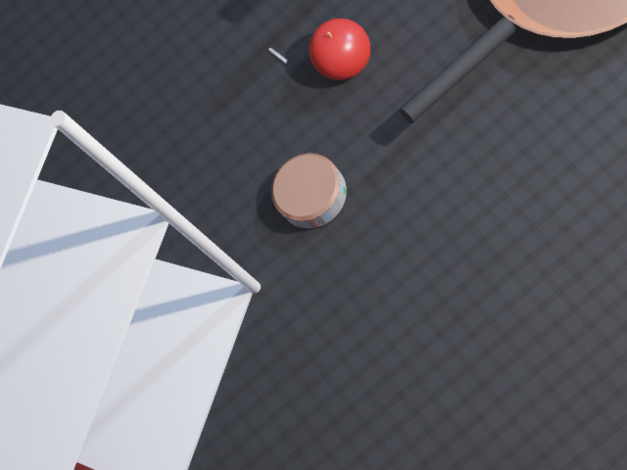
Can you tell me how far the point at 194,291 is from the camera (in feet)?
5.96

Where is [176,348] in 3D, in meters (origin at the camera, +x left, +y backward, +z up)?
(0.162, -1.798, -0.134)

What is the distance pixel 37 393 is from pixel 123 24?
61.7cm

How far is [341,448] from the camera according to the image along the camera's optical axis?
169.9 centimetres

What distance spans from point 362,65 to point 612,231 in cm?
36.3

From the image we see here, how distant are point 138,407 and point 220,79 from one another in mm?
426

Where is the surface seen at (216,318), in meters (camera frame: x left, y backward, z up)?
(0.115, -1.795, -0.099)

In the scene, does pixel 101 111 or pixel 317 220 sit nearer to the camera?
pixel 317 220

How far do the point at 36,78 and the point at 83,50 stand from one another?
7.3 cm

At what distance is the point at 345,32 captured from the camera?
180.0 centimetres

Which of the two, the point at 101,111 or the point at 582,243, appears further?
the point at 101,111

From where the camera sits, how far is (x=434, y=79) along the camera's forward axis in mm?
1743

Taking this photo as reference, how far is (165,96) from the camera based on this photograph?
1.93 metres

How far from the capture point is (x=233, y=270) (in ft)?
5.66

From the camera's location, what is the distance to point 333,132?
1.83 metres

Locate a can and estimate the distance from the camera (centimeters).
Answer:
[309, 190], 177.9 centimeters

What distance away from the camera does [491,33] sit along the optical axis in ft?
5.76

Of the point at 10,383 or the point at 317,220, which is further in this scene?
the point at 317,220
